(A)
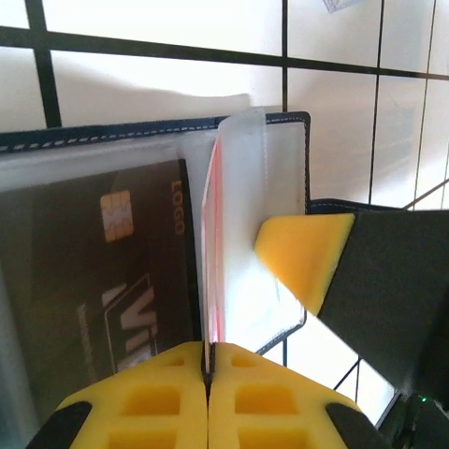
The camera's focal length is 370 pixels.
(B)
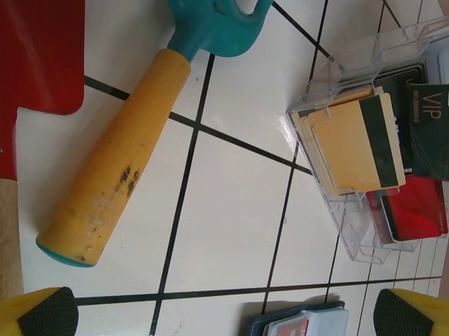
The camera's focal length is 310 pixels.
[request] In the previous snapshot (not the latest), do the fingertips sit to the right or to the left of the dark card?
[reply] right
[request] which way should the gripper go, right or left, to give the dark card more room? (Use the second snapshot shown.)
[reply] left
